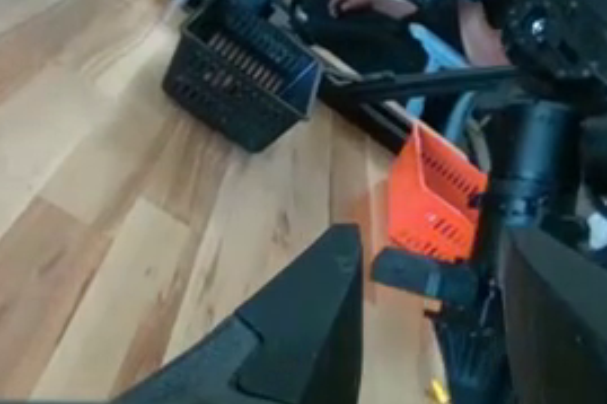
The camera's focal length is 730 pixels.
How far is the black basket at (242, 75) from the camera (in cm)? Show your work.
Actual span ≈ 10.6 cm
Opposite edges: (180, 36), (306, 116)
Span in pixels = √((306 − 180)² + (116 − 36)²) = 149 px
Depth = focal length × actual span / span in pixels = 730 × 10.6 / 149 = 51.9 cm
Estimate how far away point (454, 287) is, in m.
0.394
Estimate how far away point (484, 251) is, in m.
0.426
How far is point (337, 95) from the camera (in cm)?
78.5
